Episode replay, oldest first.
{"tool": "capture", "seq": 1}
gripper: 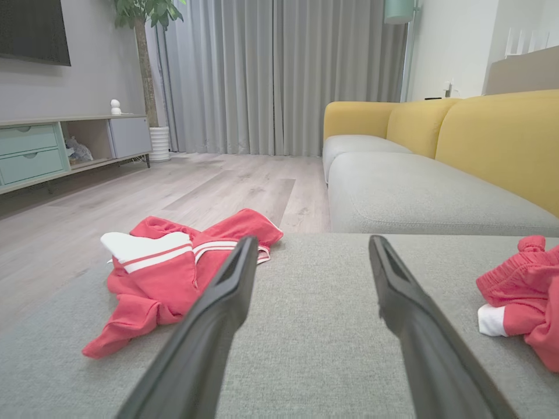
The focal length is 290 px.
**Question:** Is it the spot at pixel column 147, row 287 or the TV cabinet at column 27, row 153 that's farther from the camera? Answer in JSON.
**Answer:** {"value": "TV cabinet at column 27, row 153"}

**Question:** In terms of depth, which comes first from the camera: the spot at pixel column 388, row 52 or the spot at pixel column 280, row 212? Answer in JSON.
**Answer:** {"value": "spot at pixel column 280, row 212"}

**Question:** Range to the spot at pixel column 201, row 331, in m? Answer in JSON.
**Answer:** {"value_m": 0.07}

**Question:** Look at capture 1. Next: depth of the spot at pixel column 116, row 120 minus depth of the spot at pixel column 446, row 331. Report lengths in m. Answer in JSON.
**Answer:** {"value_m": 2.38}

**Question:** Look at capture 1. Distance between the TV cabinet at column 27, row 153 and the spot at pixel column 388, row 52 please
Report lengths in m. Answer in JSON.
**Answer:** {"value_m": 3.52}

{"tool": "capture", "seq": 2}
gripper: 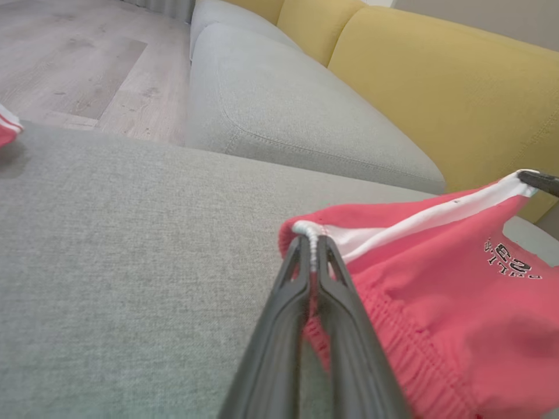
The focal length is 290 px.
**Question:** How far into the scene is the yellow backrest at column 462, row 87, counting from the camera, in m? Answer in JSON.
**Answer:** {"value_m": 0.71}

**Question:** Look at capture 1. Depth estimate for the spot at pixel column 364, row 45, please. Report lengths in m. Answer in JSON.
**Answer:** {"value_m": 3.33}

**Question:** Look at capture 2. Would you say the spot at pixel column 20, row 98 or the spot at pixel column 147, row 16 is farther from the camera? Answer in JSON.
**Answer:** {"value": "spot at pixel column 147, row 16"}

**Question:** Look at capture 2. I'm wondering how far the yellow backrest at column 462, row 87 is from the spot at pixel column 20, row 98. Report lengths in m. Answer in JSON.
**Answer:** {"value_m": 1.31}

